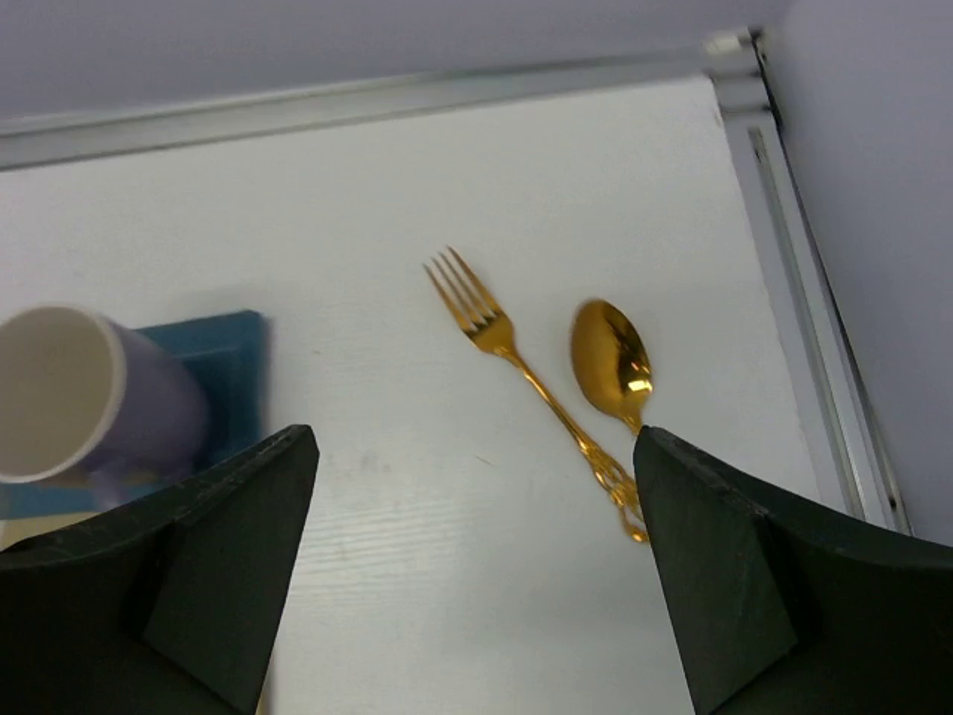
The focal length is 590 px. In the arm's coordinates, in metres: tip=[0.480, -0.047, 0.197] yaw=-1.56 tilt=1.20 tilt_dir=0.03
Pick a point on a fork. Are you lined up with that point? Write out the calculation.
Fork: at (499, 347)
Spot straight below the gripper: (497, 509)
Offset right in the picture ≈ 0.003 m
Offset up in the picture ≈ 0.095 m
Picture right, in the arm's axes = (cos(yaw), sin(yaw)) = (cos(-1.56), sin(-1.56)) = (0.011, -1.000)
Picture up, in the arm's axes = (-sin(yaw), cos(yaw)) = (1.000, 0.011)
Move = offset right * picture right + offset up * picture up = 0.003 * (0.011, -1.000) + 0.095 * (1.000, 0.011) = (0.095, -0.002) m
Target = tip + move = (0.480, -0.047) + (0.095, -0.002) = (0.575, -0.049) m
Distance to move = sqrt(0.095^2 + (-0.002)^2) = 0.095 m
Lined up (within 0.02 m)? 0.095 >= 0.02, so no
